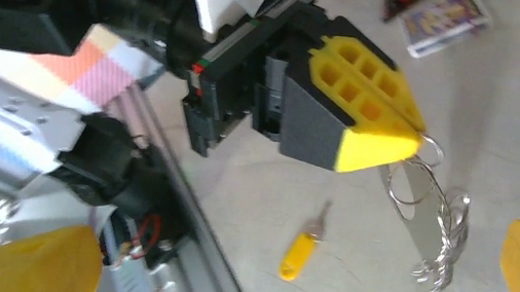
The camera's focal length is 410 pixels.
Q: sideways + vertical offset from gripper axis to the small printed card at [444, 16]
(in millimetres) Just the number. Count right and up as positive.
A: (+168, -51)
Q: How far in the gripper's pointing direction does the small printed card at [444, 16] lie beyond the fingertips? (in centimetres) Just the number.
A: 38.1
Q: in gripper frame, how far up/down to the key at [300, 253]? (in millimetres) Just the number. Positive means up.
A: -233
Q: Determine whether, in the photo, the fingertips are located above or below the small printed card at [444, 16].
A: Below
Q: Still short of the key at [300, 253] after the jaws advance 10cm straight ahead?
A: Yes
